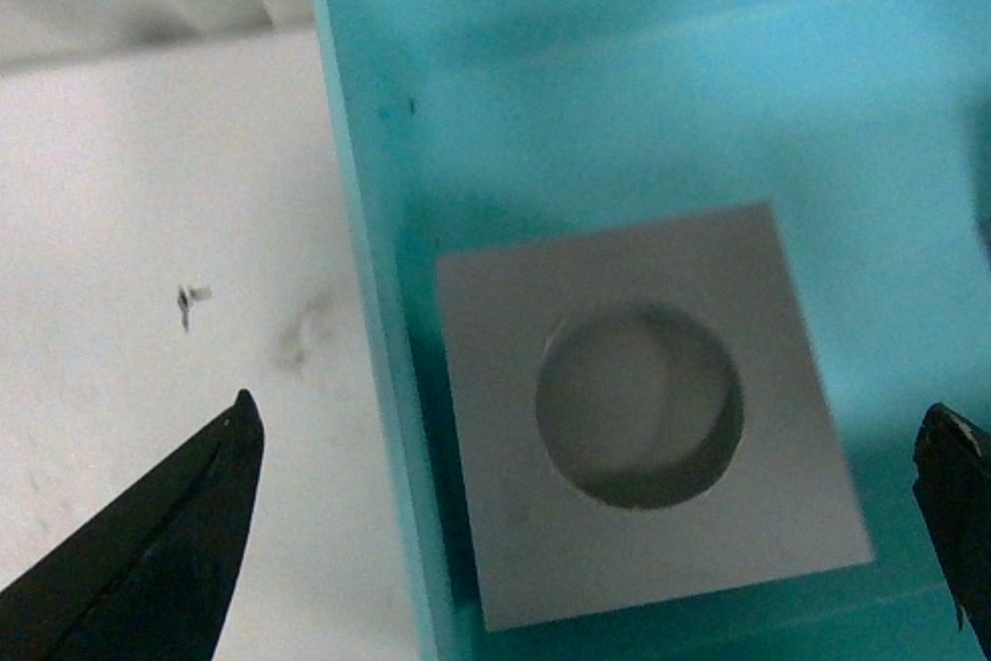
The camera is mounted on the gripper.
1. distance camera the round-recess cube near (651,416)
Around 20.3 centimetres
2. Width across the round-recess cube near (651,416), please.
Around 8.7 centimetres
